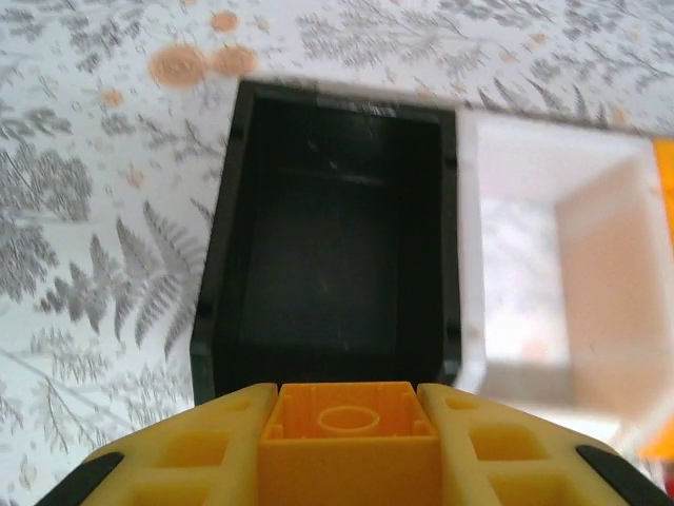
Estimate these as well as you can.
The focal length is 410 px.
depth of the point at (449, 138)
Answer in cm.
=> About 22.1 cm
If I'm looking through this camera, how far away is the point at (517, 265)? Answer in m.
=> About 0.290 m
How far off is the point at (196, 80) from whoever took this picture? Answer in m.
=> About 0.301 m
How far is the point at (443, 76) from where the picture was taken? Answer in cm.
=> About 33.3 cm
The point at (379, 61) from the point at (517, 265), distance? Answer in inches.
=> About 7.6 in
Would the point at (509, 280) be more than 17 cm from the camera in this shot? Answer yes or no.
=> Yes
